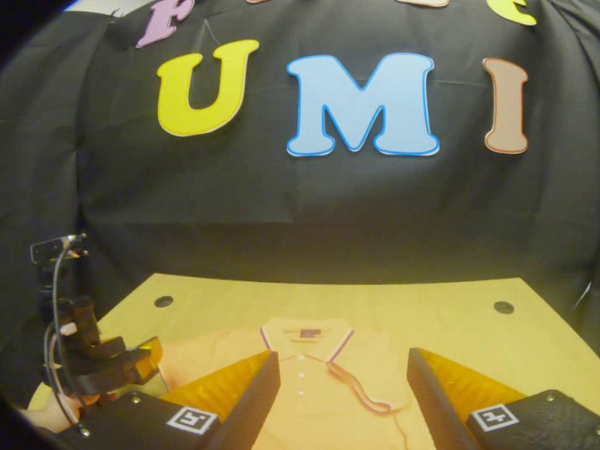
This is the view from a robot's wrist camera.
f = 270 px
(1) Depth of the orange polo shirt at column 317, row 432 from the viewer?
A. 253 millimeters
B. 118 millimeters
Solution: A.
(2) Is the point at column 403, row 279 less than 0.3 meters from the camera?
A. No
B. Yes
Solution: A.
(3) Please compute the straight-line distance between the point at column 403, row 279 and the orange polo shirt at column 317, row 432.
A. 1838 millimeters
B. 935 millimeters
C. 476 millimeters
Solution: C.
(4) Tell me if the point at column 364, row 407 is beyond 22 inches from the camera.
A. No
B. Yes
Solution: A.
